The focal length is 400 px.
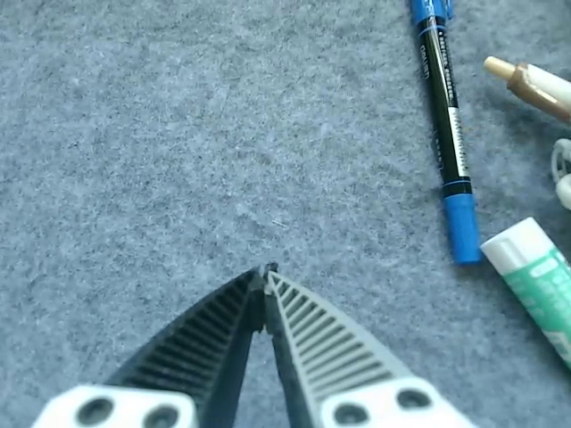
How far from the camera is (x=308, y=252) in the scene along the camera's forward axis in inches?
6.65

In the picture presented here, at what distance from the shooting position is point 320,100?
0.181 m

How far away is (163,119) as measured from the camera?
7.78 inches

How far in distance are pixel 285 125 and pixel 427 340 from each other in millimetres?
107

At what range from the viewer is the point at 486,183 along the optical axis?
0.156 metres

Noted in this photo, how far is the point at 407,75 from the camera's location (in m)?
0.173

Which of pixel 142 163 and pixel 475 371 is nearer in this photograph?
pixel 475 371

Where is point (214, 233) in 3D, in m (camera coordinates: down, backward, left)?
(0.009, -0.181, 0.032)

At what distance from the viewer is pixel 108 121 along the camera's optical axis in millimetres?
204

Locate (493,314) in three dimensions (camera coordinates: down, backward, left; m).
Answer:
(0.037, -0.147, -0.076)

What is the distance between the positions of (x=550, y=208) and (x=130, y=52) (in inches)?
8.04

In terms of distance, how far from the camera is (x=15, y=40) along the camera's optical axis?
228 millimetres

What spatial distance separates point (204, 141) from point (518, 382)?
0.160 m

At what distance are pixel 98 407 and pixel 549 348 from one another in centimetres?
14.4

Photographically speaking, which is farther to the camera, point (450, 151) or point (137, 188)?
point (137, 188)

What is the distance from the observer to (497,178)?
0.156m
